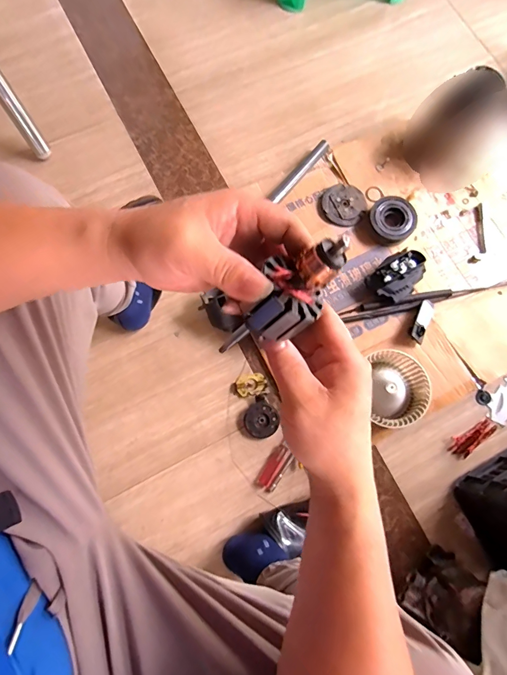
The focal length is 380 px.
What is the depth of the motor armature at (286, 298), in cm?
24.0
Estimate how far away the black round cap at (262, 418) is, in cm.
76.1
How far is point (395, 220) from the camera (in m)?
0.83
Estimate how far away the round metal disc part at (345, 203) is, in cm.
87.6
